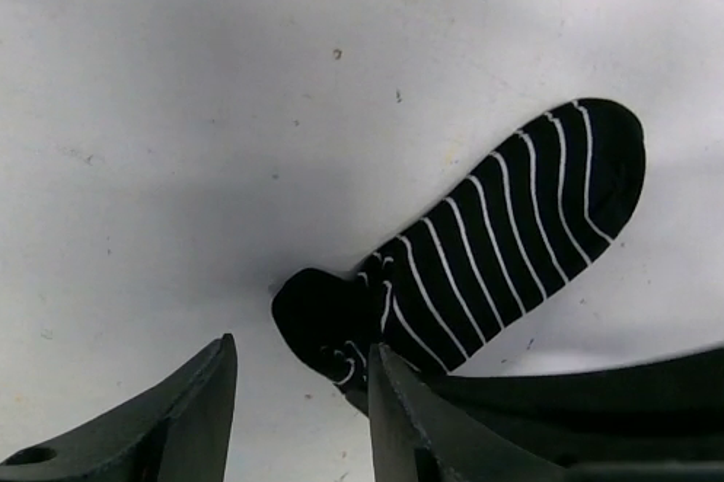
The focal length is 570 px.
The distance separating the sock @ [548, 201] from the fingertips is 0.13 m.
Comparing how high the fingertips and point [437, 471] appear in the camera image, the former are higher.
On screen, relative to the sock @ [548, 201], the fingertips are lower.
